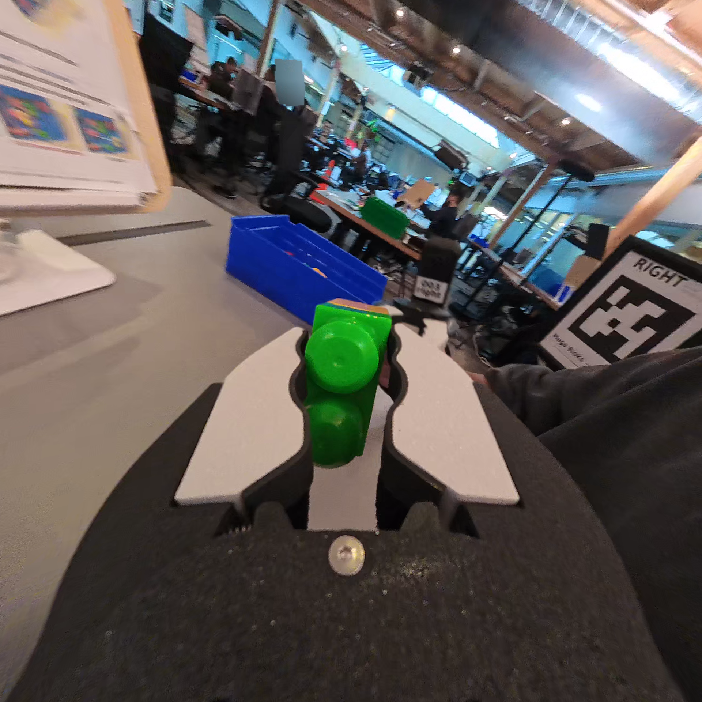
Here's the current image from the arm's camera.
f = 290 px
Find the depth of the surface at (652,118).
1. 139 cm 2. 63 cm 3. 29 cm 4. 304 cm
4. 304 cm
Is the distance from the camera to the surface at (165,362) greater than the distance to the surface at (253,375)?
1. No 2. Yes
2. Yes
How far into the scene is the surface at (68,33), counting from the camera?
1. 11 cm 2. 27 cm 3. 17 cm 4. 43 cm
2. 27 cm
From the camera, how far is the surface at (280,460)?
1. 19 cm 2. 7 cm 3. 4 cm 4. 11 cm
2. 7 cm
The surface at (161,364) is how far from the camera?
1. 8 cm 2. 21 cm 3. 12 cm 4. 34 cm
4. 34 cm
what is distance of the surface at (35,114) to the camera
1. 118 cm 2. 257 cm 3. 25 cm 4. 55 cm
3. 25 cm
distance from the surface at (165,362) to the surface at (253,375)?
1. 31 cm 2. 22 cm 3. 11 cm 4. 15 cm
1. 31 cm
